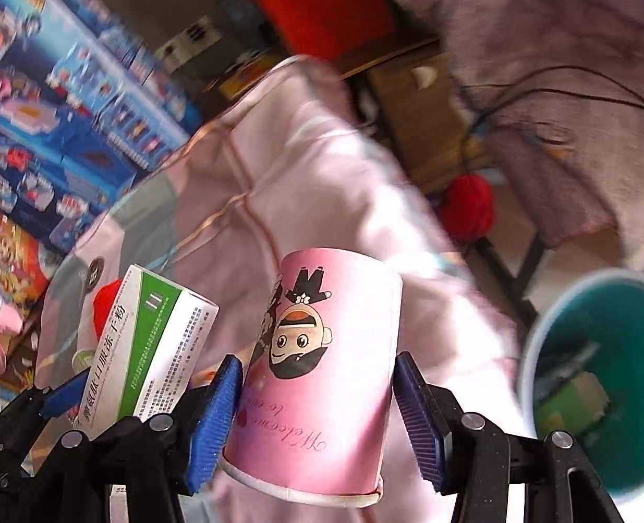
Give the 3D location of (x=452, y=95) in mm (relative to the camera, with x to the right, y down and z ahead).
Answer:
(198, -255, 413)

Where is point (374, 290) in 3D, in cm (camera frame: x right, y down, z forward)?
(1.8, 1.0, 11.0)

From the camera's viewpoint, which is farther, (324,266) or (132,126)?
(132,126)

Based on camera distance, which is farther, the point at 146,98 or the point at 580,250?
the point at 580,250

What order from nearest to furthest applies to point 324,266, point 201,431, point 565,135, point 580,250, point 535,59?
point 201,431 → point 324,266 → point 565,135 → point 535,59 → point 580,250

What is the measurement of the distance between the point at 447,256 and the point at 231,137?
1.166ft

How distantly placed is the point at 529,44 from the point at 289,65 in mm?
367

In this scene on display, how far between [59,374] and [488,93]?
0.884 meters

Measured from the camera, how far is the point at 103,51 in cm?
31.5

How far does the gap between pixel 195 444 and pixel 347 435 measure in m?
0.045

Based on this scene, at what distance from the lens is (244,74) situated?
0.642 meters

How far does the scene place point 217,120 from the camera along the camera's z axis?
0.458 m

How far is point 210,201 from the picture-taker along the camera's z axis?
1.440 feet

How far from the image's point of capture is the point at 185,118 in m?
0.512

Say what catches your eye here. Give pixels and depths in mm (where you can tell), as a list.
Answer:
- bin (635, 309)
- pink cartoon paper cup (322, 361): 94 mm
- box (149, 340): 151 mm

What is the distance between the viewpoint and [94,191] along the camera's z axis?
47.8 cm

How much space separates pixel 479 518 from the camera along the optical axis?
4.0cm

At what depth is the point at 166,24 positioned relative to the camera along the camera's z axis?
59.1 centimetres
